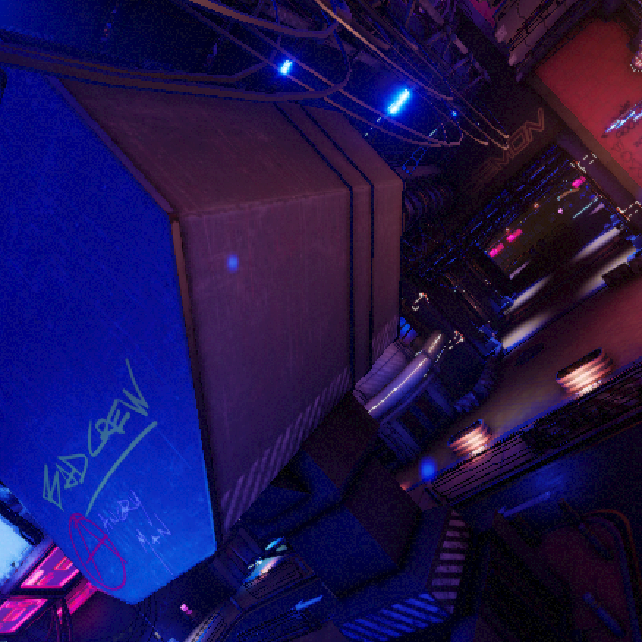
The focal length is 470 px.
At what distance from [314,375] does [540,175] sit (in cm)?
3031

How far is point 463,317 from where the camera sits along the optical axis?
3982 cm

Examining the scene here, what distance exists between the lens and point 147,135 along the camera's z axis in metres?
6.33

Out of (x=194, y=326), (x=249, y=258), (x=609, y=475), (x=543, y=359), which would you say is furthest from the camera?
(x=543, y=359)

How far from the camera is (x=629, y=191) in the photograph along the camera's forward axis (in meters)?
25.8

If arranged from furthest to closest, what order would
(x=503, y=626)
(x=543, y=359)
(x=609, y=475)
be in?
(x=543, y=359), (x=609, y=475), (x=503, y=626)

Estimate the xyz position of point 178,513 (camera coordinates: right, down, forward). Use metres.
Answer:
(-2.20, 2.99, 7.01)

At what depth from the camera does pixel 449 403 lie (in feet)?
99.1

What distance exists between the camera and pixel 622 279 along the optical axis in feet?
94.2

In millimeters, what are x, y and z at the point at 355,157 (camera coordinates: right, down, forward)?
(874, -4132, 12340)

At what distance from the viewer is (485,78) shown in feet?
83.7

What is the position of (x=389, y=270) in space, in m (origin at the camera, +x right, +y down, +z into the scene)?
(1.98, -1.42, 13.86)

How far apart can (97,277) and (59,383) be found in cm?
221

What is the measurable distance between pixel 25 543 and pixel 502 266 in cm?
7984

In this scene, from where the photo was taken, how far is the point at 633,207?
27802mm

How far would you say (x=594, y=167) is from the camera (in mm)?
28082

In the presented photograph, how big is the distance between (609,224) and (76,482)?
158 feet

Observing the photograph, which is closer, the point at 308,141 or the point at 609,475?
the point at 308,141

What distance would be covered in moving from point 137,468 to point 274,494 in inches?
130

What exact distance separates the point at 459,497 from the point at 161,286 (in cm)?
1839

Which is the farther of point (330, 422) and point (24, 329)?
point (330, 422)

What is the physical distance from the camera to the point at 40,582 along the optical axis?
37.9 ft

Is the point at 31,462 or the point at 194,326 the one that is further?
the point at 31,462
